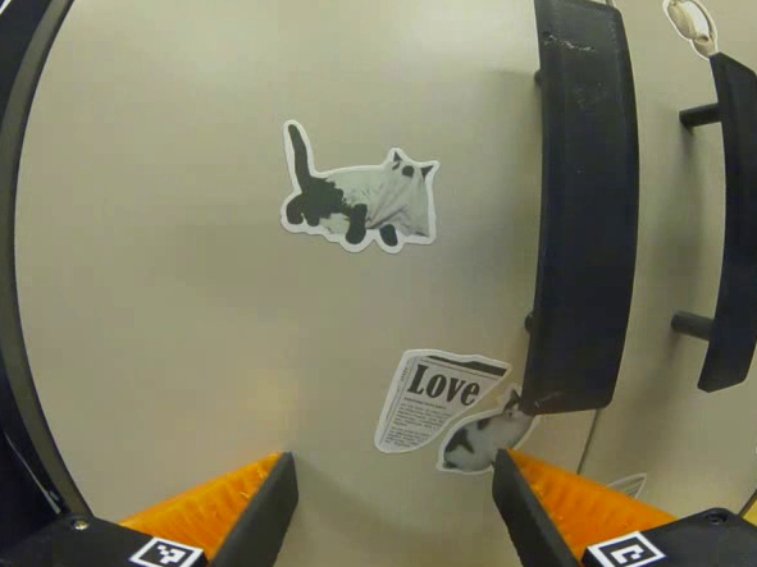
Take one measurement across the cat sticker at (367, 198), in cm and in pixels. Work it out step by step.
Real span ≈ 5.2 cm
Endpoints: (289, 177), (436, 217)
Span in pixels = √((436 − 289)² + (217 − 177)²) = 152 px
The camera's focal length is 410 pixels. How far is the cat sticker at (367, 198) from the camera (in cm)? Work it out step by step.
Depth = focal length × real span / span in pixels = 410 × 5.2 / 152 = 14.0 cm
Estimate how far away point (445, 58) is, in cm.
13.0
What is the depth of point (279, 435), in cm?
14.0
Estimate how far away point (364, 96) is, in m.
0.129
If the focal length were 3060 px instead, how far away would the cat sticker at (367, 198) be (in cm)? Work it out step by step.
Depth = focal length × real span / span in pixels = 3060 × 5.2 / 152 = 104.7 cm
